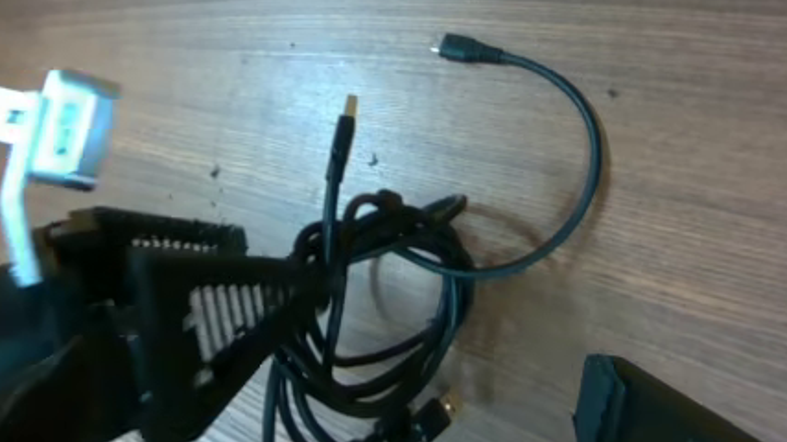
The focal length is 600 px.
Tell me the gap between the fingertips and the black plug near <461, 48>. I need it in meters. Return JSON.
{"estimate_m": 0.304}

